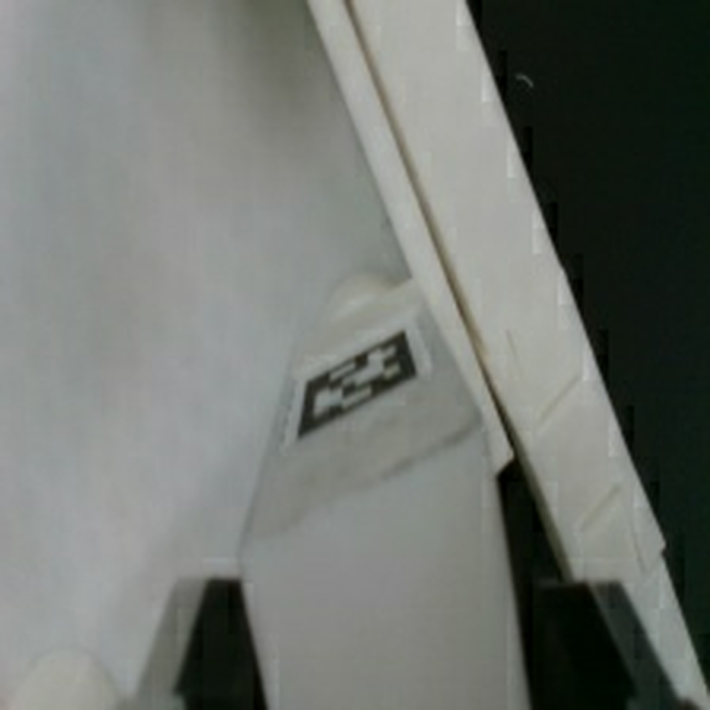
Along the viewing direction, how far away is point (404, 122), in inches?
4.5

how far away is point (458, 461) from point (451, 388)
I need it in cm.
0.6

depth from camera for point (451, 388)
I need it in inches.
2.4

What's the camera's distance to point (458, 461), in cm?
5.7

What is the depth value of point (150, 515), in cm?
15.3

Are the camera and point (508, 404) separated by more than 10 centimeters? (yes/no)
yes

